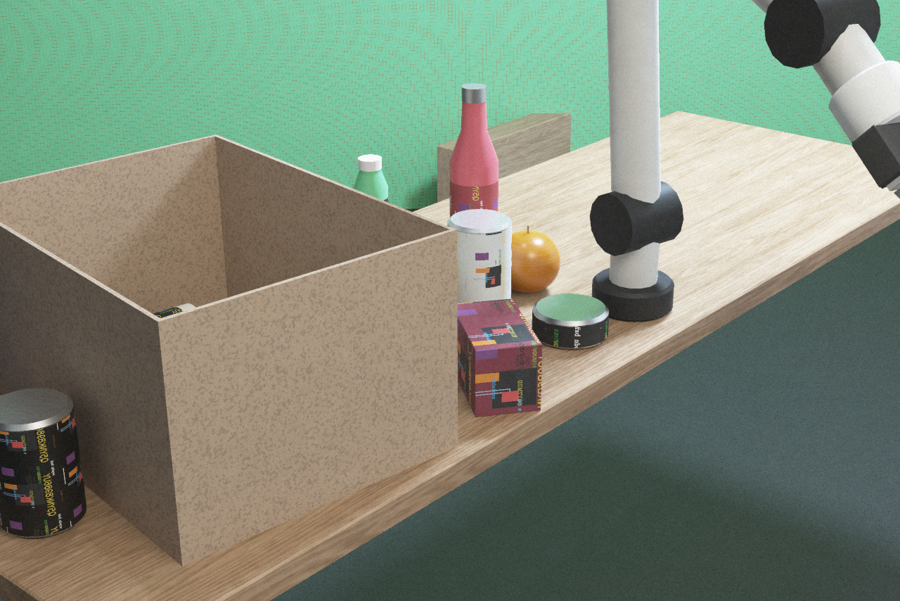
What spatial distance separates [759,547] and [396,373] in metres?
1.488

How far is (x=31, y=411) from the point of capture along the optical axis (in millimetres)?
1136

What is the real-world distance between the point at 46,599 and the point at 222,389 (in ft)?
0.705

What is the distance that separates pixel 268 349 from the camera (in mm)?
1111

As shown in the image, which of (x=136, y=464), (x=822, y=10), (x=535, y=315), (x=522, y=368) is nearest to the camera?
(x=136, y=464)

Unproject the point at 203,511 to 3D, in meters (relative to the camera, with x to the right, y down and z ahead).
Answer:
(-0.202, 0.172, 1.116)

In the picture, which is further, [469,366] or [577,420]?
[577,420]

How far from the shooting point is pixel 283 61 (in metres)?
4.033

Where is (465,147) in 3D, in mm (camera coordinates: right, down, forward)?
(18, -184, 1642)

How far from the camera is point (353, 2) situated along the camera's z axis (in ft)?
13.048

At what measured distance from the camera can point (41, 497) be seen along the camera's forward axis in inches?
44.88

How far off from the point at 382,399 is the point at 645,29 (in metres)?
0.528

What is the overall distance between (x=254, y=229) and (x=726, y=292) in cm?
57.2

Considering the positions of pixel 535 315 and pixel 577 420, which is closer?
pixel 535 315

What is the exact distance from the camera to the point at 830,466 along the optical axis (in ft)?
9.114

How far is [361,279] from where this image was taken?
3.789ft

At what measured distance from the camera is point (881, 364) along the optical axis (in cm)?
321.2
